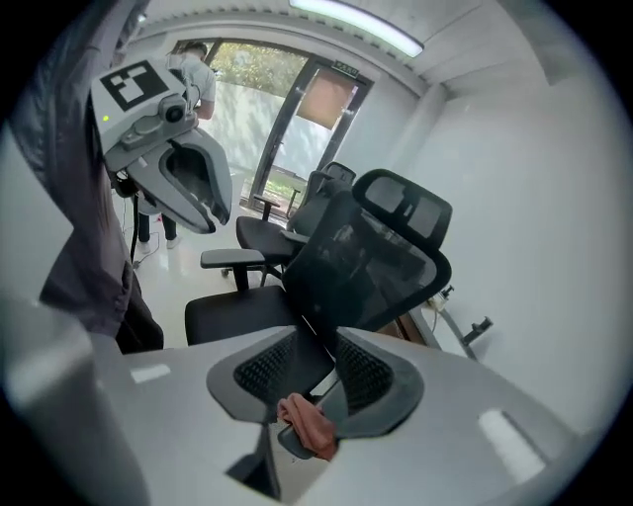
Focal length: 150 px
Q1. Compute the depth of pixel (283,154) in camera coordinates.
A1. Approx. 202.8 centimetres

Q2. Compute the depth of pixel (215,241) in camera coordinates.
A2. Approx. 139.2 centimetres

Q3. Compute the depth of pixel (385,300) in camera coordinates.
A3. Approx. 44.6 centimetres

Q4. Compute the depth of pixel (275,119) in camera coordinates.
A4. Approx. 170.9 centimetres

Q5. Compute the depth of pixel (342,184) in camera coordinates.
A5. Approx. 120.0 centimetres

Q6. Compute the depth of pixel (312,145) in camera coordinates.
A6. Approx. 199.1 centimetres

